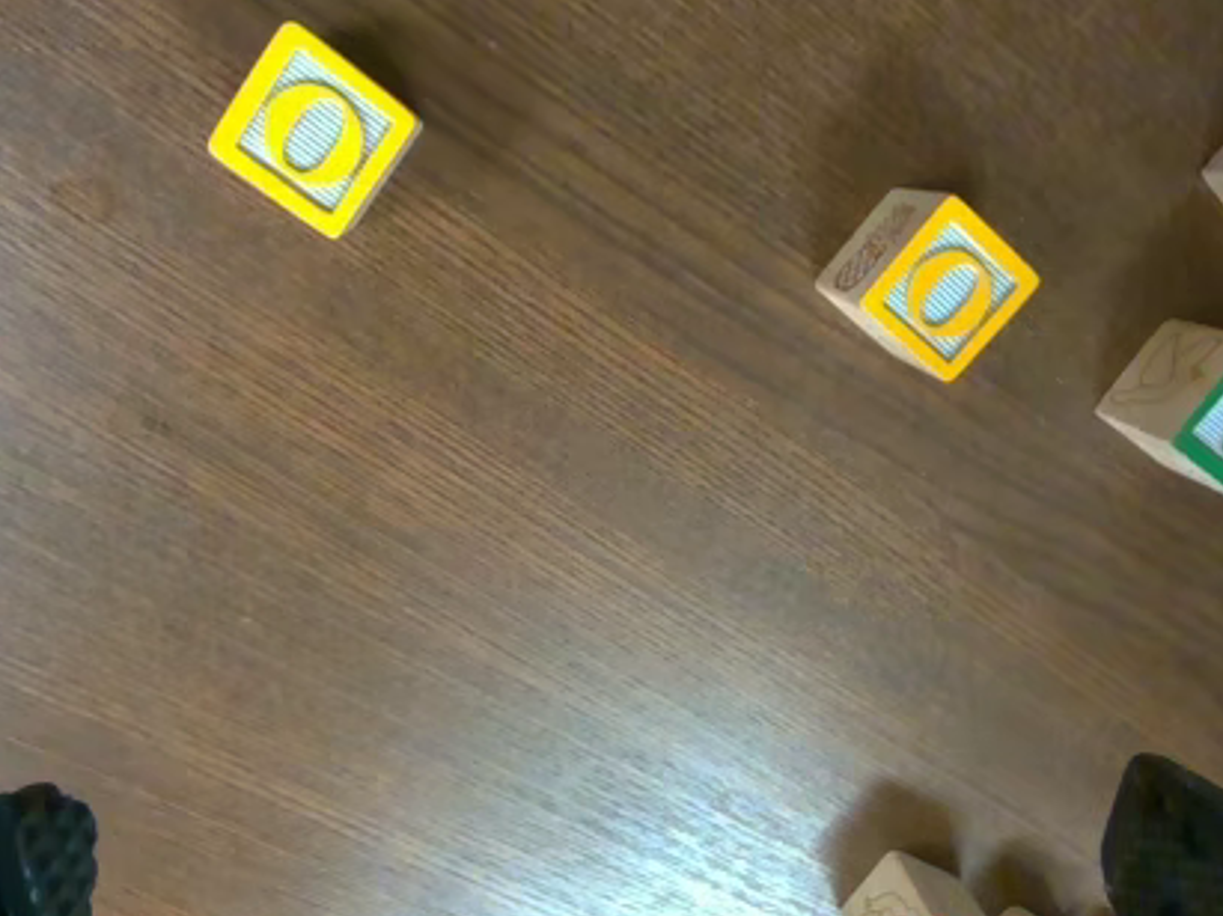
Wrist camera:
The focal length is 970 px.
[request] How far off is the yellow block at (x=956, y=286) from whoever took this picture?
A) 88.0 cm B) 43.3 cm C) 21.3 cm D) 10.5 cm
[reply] C) 21.3 cm
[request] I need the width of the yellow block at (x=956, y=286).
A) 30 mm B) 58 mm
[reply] A) 30 mm
